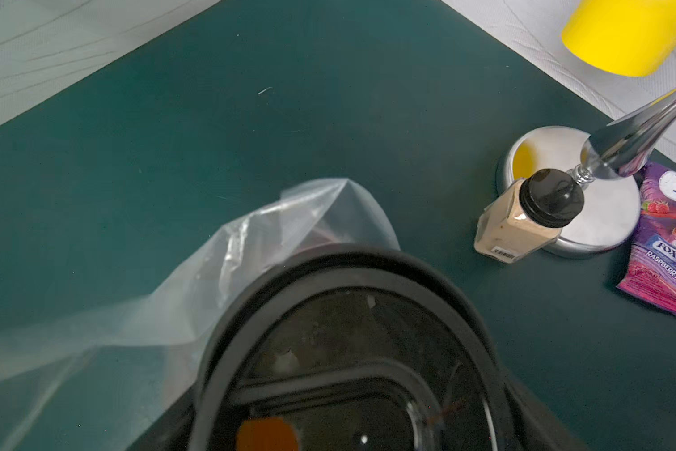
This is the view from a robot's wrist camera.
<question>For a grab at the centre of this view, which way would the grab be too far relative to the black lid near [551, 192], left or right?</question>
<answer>left</answer>
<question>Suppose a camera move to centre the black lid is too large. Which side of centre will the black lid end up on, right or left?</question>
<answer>left</answer>
